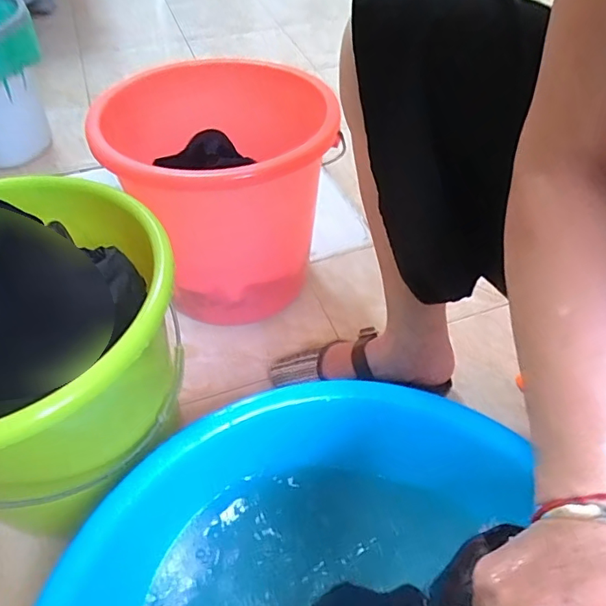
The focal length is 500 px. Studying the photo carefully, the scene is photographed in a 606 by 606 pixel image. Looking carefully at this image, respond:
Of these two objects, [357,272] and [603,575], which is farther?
[357,272]

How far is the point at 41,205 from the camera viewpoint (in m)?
0.53

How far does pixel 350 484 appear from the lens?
542 mm

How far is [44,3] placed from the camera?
4.656 feet

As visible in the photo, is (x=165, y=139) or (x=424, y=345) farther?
(x=165, y=139)

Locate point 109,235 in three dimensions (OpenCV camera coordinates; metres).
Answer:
(-0.216, -0.076, 0.554)

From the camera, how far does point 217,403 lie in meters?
0.70

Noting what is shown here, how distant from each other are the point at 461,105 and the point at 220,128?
479 millimetres

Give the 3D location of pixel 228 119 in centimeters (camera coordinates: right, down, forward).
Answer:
(-11.5, -28.6, 76.9)

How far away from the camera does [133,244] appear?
0.55m

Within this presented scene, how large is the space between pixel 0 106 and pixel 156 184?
26.93 inches

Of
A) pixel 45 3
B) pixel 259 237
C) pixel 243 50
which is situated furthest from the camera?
pixel 243 50

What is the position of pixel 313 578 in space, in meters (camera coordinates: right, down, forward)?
(0.011, 0.277, 0.499)

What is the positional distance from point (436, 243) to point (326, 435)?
0.778ft

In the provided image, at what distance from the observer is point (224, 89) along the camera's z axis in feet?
2.34

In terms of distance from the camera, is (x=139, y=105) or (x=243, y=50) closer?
(x=139, y=105)

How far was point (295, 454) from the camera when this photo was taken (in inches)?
21.03

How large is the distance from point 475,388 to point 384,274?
241 millimetres

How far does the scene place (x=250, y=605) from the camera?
0.48m

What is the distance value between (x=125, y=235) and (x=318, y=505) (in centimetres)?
36.0

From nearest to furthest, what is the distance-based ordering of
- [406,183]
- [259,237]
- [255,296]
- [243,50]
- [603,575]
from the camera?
[603,575]
[406,183]
[259,237]
[255,296]
[243,50]

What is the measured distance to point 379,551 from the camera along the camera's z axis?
1.687 ft

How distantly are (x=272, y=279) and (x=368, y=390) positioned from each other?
0.852 ft
